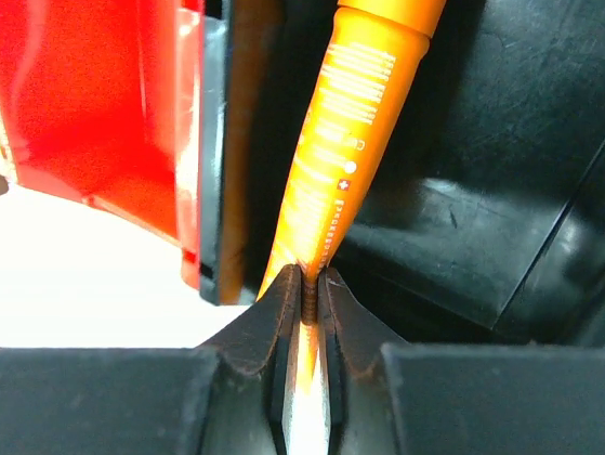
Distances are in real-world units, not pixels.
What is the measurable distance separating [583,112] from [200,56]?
12.1cm

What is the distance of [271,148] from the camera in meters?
0.150

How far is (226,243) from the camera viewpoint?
15.3 cm

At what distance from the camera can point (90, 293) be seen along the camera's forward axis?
0.407m

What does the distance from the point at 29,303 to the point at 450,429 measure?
1.916 ft

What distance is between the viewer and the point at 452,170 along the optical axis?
0.165 m

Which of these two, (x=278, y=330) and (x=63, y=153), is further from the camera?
(x=63, y=153)

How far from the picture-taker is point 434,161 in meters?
0.167

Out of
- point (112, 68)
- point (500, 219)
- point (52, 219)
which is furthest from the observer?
point (52, 219)

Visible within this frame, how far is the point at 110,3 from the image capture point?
0.659 feet

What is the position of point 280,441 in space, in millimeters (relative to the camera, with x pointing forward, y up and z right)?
(69, -35, -3)

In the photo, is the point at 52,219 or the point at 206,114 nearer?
the point at 206,114

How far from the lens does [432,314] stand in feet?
0.622

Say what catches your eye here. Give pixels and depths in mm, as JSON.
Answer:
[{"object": "black bin", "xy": [492, 181], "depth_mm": 159}, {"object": "orange toothpaste tube", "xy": [352, 127], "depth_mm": 118}]

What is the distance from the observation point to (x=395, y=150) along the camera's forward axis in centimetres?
17.4

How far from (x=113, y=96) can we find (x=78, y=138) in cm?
2.8

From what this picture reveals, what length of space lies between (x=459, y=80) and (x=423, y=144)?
0.028 meters

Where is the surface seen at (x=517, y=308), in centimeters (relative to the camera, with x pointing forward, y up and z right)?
(17.5, -3.4, 9.0)
